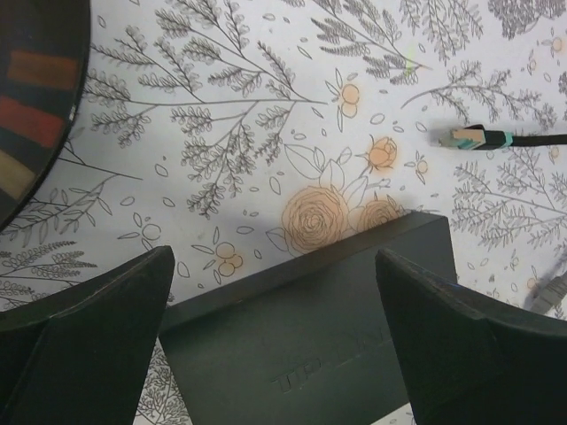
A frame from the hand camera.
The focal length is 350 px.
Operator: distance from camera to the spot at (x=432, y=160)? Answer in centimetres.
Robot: 21.1 centimetres
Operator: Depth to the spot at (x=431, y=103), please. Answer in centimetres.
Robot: 20.5 centimetres
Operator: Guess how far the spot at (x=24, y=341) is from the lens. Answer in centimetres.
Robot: 6.3 centimetres
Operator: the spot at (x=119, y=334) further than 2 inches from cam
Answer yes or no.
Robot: yes
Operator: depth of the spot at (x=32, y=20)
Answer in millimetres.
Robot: 123 millimetres
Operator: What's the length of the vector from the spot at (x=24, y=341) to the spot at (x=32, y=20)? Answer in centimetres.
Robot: 11.8 centimetres
